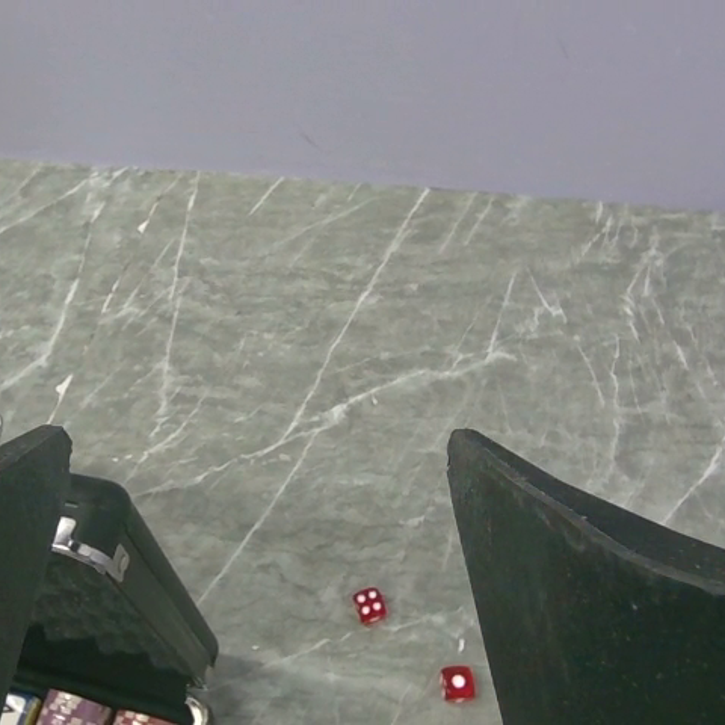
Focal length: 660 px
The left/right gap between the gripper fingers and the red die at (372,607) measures 6.5 centimetres right.
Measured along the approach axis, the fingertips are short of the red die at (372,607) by 6.7 centimetres.
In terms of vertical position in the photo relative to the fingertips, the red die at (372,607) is further down.
